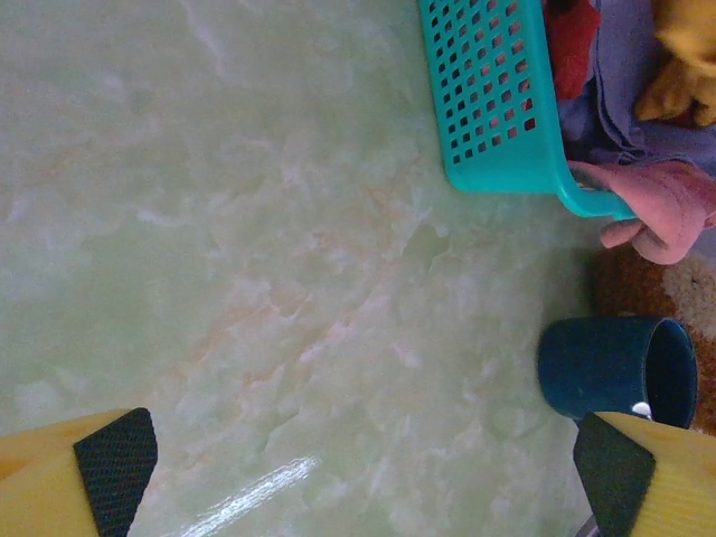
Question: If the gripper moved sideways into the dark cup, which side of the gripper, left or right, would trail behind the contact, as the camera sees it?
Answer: Left

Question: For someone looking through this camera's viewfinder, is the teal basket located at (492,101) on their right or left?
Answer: Right

